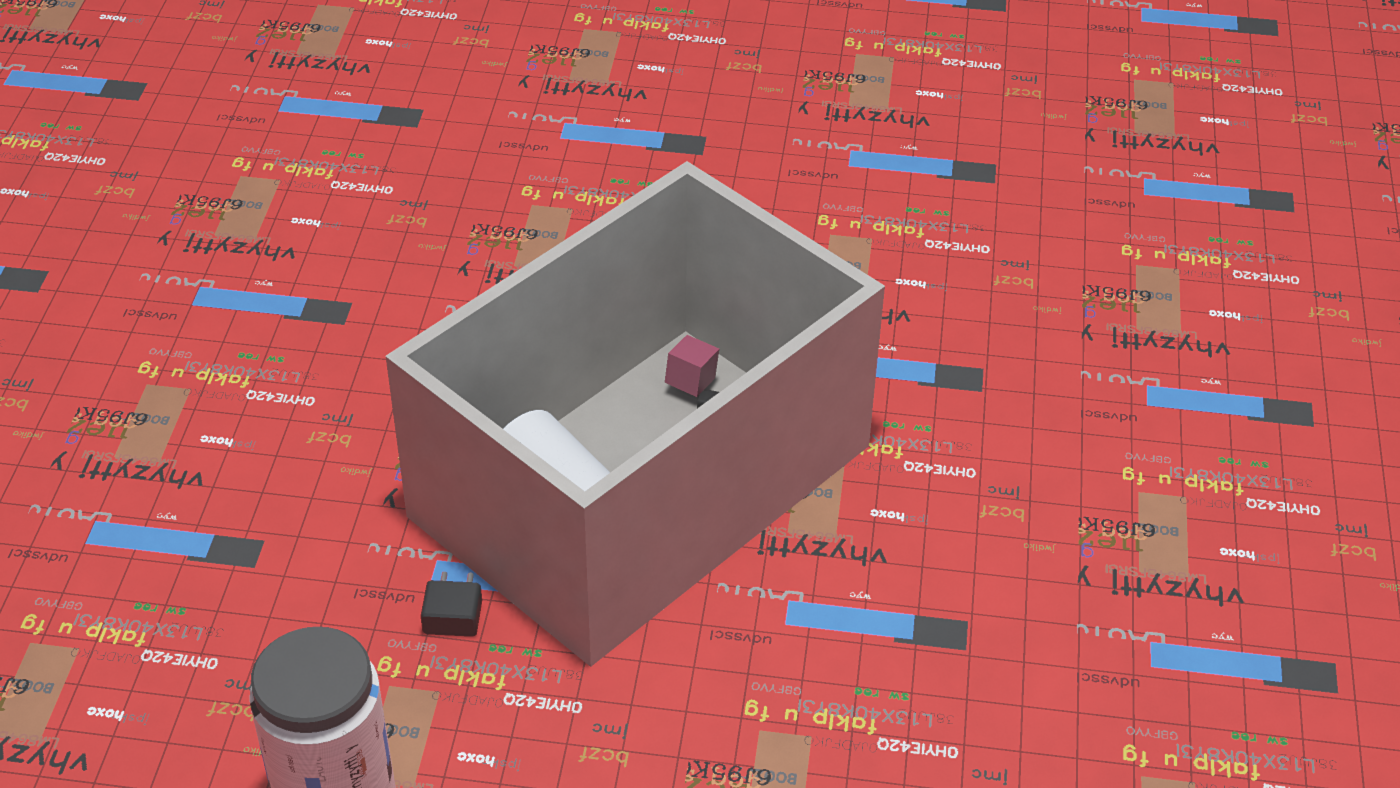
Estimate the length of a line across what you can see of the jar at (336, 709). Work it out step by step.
Physical size ≈ 7.9 cm
Edge pixels: (254, 722), (381, 702)
Apparent size = √((381 − 254)² + (722 − 702)²) = 129 px
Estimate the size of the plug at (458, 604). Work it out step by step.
Physical size ≈ 4.1 cm
Edge pixels: (423, 601), (480, 606)
Apparent size = √((480 − 423)² + (606 − 601)²) = 57 px
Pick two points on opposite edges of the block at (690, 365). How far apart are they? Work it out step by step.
Physical size ≈ 4.2 cm
Edge pixels: (680, 389), (702, 341)
Apparent size = √((702 − 680)² + (389 − 341)²) = 53 px
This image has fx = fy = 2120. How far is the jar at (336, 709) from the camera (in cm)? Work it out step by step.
Depth = focal length × physical size / apparent size = 2120 × 7.9 / 129 = 129.8 cm
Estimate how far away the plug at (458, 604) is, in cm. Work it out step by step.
Depth = focal length × physical size / apparent size = 2120 × 4.1 / 57 = 152.5 cm
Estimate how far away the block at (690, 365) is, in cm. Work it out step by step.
Depth = focal length × physical size / apparent size = 2120 × 4.2 / 53 = 168.0 cm
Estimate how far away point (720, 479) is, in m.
1.50
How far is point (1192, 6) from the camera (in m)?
2.07
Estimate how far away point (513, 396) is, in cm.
159.7
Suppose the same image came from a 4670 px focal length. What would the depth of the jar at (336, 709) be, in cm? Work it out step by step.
Depth = focal length × physical size / apparent size = 4670 × 7.9 / 129 = 286.0 cm
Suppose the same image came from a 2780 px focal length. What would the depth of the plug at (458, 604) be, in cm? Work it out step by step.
Depth = focal length × physical size / apparent size = 2780 × 4.1 / 57 = 200.0 cm
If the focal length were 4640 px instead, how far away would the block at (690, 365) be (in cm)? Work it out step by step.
Depth = focal length × physical size / apparent size = 4640 × 4.2 / 53 = 367.7 cm
